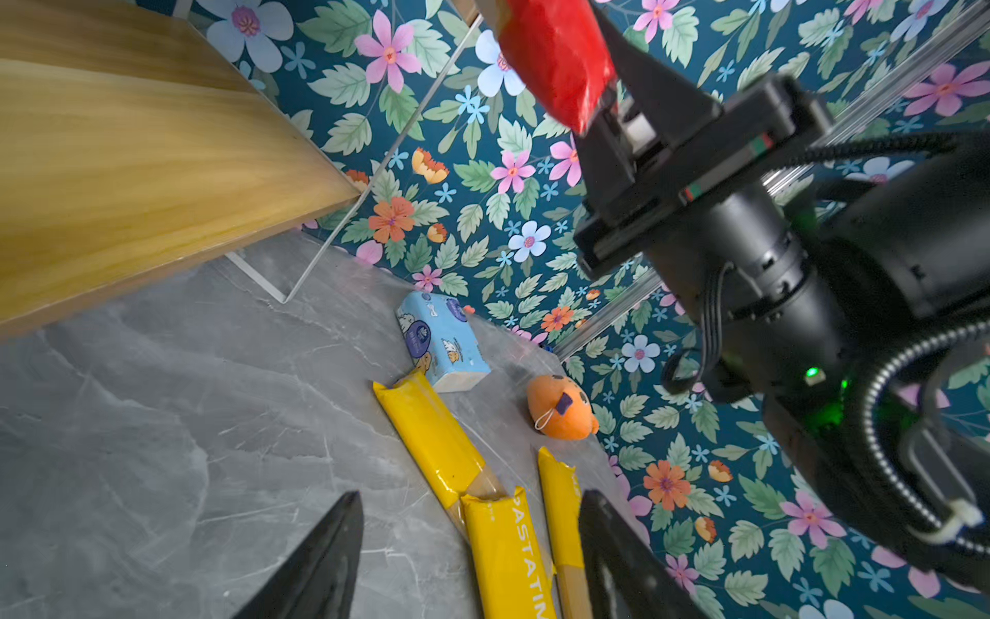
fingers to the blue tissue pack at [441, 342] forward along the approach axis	34.8 centimetres.
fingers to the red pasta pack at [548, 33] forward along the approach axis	9.2 centimetres.
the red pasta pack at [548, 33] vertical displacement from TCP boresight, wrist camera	Up by 11.7 centimetres.
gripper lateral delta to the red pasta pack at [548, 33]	Right by 2.9 centimetres.
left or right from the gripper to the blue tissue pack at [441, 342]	Left.
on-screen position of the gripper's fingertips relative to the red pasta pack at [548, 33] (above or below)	Below.
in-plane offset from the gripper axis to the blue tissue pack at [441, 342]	Left by 4.1 centimetres, down by 15.9 centimetres.
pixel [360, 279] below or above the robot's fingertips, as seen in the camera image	Above.
